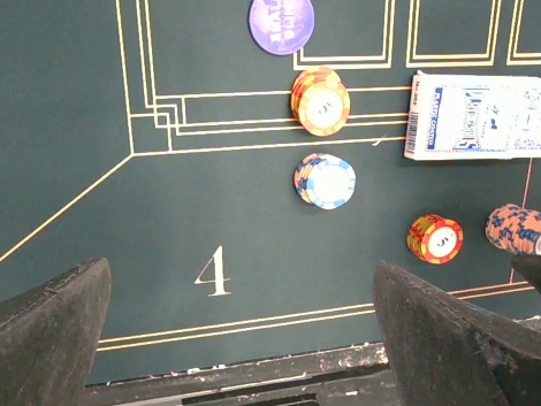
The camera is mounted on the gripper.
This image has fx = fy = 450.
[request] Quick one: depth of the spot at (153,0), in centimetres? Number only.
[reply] 30.2
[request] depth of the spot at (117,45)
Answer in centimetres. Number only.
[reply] 30.3
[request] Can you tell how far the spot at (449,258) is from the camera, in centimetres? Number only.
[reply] 39.9
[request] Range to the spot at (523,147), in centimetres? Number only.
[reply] 38.9
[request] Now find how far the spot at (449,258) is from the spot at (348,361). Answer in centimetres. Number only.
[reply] 13.8
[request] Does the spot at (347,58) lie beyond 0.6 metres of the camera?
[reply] no
